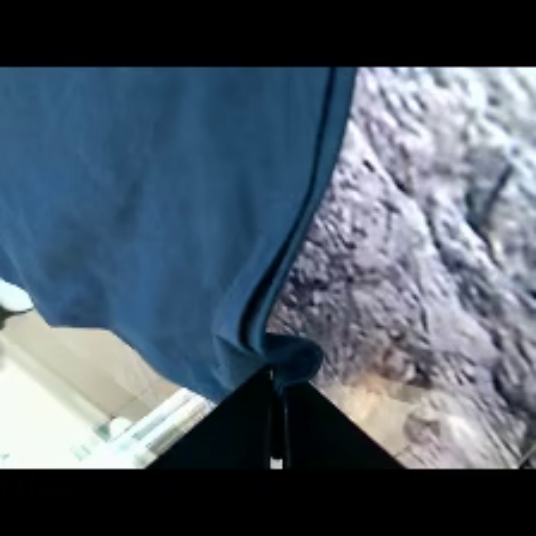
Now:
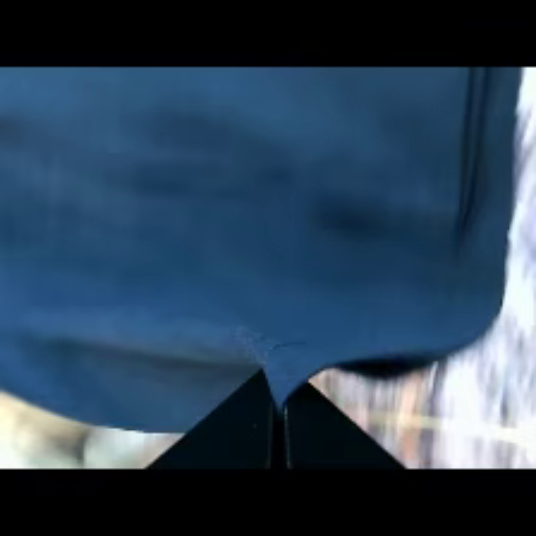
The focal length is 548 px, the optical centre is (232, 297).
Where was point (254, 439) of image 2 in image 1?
on the gripper
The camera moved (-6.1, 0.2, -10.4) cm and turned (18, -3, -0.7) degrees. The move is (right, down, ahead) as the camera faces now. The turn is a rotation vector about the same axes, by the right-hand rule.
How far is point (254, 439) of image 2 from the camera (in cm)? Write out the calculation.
Same point in image 1: it moves with the camera, so can't triangulate
Depth by eye: about 11.6 cm
